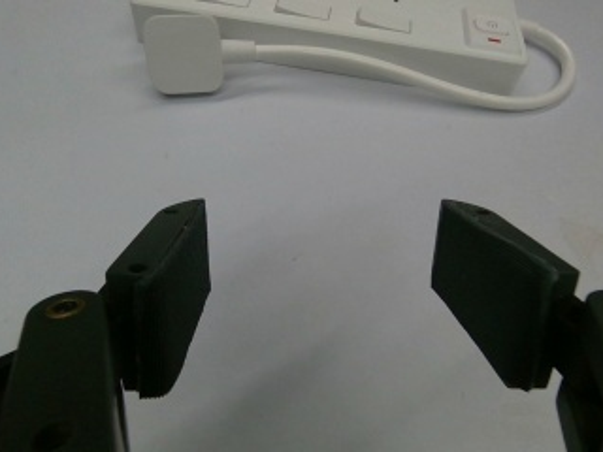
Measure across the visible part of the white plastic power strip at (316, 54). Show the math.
True span ≈ 23.6 cm
Endpoints: (147, 54), (570, 54)
Span in the image = 570 - 147 = 423 px
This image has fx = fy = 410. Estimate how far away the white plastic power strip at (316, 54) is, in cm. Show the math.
Distance = focal length × true span / span in the image = 410 × 23.6 / 423 = 22.9 cm
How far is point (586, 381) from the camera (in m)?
0.064
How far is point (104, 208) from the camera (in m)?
0.174
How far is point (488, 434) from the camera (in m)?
0.136
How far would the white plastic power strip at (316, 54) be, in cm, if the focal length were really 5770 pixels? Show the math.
Distance = focal length × true span / span in the image = 5770 × 23.6 / 423 = 321.9 cm
